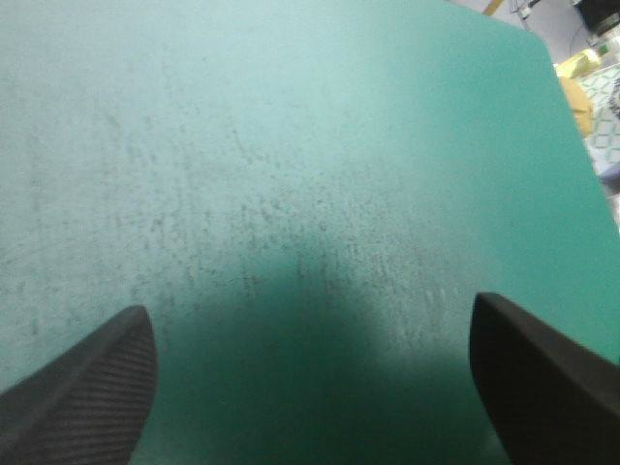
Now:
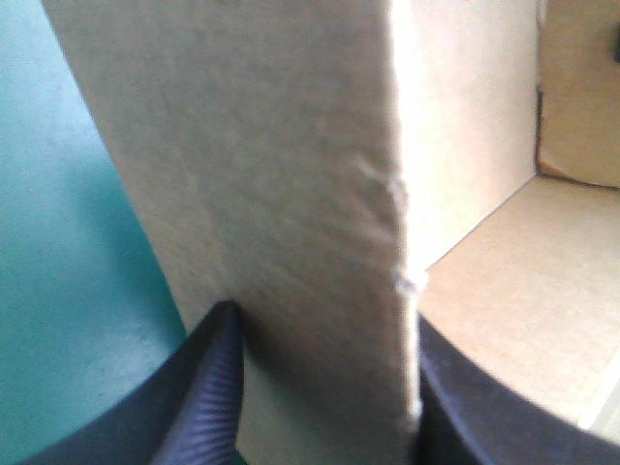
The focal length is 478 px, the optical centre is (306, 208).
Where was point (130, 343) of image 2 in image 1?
out of view
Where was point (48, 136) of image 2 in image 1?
out of view
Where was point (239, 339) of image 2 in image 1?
on the gripper
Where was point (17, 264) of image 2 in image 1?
out of view
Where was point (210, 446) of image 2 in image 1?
on the gripper
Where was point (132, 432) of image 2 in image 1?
on the gripper
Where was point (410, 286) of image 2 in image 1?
out of view
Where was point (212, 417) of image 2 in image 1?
on the gripper
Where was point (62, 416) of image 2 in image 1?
out of view
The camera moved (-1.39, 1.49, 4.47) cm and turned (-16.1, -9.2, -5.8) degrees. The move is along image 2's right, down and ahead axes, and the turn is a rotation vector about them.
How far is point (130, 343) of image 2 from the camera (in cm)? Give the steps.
In image 1: out of view, so can't triangulate
Depth by eye ≈ 26.2 cm
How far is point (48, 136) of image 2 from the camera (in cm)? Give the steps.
In image 1: out of view, so can't triangulate
Depth by eye ≈ 25.0 cm
